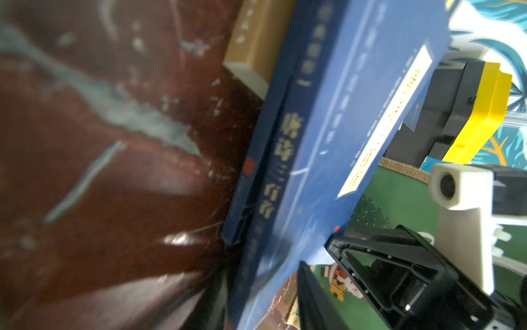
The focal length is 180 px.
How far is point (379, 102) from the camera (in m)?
0.084
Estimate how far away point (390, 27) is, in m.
0.057
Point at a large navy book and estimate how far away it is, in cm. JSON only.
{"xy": [374, 46], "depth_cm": 5.6}
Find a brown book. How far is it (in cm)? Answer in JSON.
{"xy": [262, 22], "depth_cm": 5.7}
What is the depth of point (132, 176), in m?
0.052
